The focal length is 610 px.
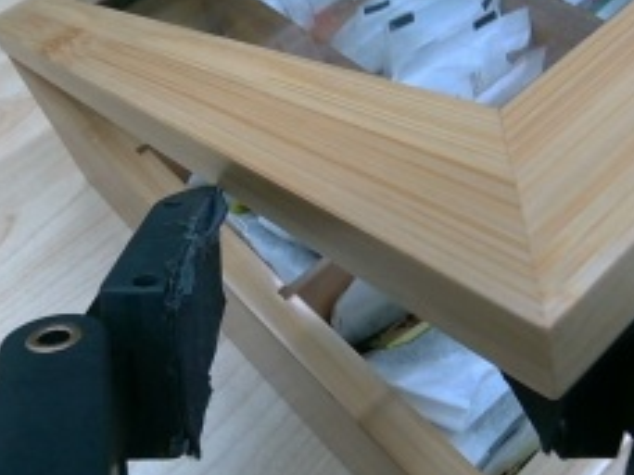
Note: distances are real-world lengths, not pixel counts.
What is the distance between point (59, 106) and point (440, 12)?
0.137m

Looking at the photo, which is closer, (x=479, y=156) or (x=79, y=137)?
(x=479, y=156)

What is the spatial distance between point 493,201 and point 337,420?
0.098 meters

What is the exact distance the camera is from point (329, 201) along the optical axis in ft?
0.293

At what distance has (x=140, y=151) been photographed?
18.6 cm

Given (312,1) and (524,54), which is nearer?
(524,54)

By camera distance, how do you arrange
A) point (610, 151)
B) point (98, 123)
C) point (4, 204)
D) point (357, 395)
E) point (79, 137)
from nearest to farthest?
point (610, 151), point (357, 395), point (98, 123), point (79, 137), point (4, 204)

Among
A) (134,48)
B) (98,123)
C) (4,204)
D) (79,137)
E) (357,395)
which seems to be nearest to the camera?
(357,395)

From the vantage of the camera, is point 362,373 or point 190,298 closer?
point 190,298

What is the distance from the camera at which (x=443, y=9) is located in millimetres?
208

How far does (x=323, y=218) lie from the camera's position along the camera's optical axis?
0.091 metres

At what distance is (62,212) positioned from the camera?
27.0 cm

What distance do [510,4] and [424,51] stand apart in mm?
38

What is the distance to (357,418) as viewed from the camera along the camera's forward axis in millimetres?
135

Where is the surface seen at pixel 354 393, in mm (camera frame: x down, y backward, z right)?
(36, -138, 9)

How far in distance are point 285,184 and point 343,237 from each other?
1.3 cm

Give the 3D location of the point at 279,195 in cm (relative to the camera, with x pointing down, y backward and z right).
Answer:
(-0.7, -9.9, -0.6)

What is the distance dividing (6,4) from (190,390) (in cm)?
36.3

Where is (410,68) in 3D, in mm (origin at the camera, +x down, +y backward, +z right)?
(-57, -204, 31)

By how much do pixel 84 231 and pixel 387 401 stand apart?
0.177 metres

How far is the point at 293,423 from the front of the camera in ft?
0.690

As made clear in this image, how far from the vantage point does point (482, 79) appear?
20.8 cm

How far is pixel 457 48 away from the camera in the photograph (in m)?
0.204
